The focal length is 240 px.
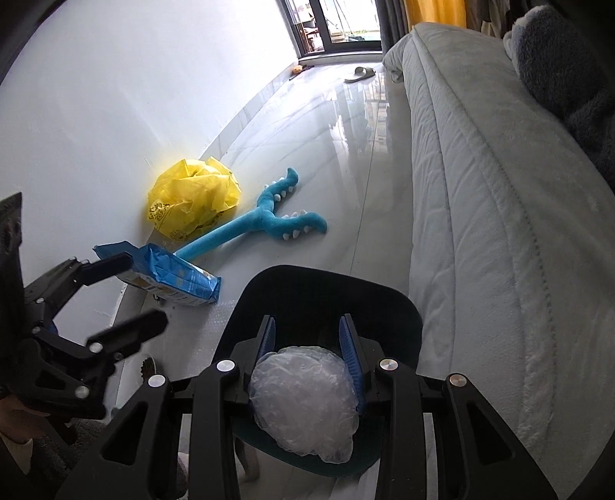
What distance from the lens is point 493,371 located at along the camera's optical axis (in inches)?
3.11

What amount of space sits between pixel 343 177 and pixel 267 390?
29.02 inches

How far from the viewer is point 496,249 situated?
4.10 inches

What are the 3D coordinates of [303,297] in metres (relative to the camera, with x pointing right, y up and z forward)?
(-0.005, -0.046, 0.289)

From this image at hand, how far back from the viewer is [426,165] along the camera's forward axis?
0.813ft

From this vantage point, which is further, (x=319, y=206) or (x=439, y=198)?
(x=319, y=206)

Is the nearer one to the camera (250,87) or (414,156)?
(414,156)

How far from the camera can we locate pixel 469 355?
102 mm

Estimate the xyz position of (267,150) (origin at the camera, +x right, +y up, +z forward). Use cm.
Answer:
(-16.7, 45.9, 91.7)

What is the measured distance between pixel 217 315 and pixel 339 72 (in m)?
1.639

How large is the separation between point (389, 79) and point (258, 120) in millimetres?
826

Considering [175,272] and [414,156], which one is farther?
[175,272]

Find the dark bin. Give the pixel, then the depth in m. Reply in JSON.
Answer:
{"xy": [400, 307], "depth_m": 0.234}

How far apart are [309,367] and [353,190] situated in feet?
2.198

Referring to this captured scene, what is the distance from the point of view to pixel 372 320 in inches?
9.97

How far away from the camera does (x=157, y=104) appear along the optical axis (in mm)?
615

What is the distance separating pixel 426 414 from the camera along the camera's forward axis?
4.16 inches

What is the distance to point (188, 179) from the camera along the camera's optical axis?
2.237 ft
